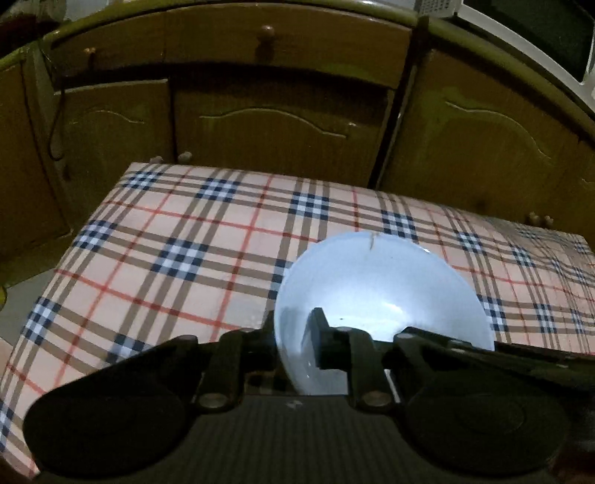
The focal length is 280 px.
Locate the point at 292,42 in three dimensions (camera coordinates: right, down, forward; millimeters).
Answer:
(-6, -291, 301)

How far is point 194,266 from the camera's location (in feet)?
0.708

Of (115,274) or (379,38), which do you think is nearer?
(115,274)

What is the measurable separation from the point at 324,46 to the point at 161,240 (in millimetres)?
323

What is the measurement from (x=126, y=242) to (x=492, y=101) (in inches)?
20.85

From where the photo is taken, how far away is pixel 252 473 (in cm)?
3.8

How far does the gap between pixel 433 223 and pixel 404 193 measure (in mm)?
181

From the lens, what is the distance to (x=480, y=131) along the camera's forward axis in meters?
0.352

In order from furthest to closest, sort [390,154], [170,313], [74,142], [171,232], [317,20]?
[74,142] → [390,154] → [317,20] → [171,232] → [170,313]

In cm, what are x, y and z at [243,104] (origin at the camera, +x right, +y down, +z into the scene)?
(-8.8, -24.5, 40.1)

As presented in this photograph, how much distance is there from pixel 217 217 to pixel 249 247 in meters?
0.049

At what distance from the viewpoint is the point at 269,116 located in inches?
16.24

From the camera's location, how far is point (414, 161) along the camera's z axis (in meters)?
0.421

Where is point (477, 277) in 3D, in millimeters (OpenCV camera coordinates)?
(194, 24, 252)

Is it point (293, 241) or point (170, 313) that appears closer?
point (170, 313)

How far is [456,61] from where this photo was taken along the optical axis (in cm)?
28.7

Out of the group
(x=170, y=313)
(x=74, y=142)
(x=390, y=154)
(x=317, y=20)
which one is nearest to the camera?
(x=170, y=313)

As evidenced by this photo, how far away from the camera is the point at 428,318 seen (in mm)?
169

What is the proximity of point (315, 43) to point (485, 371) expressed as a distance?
1.314 feet

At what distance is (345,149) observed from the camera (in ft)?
1.430

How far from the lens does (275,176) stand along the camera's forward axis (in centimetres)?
32.1

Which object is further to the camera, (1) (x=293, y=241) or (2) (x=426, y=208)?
(2) (x=426, y=208)

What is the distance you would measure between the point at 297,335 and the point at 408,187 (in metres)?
0.402
